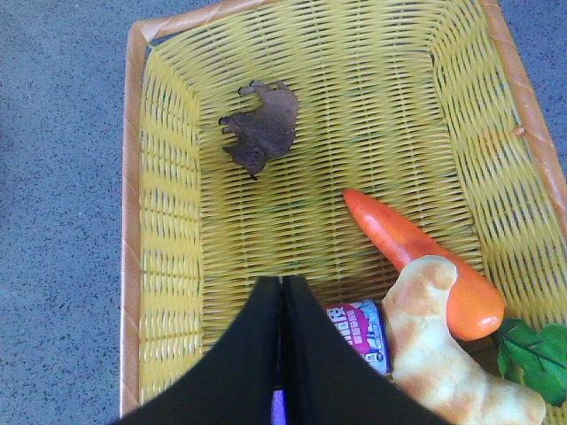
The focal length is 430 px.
I'd like the distance from the camera to pixel (237, 77). Tell me briefly. It's roughly 0.378 meters from the lens.
What distance separates pixel (208, 205) from the camera? Tell me briefly. Maybe 0.366 meters.
0.2 meters: is pixel (423, 274) farther than that from the camera? yes
Compute the norm of the vector from pixel (423, 274) to pixel (208, 205). Tell me briefly. About 0.183 meters.
How far is pixel (3, 211) from me, looking through this camera? Tell me briefly. Approximately 0.395 meters.
Estimate how far from the lens pixel (416, 404) is. Tell me briefly. Close to 0.062 meters.
Tell me if pixel (537, 136) is beyond 0.5 meters from the camera. no
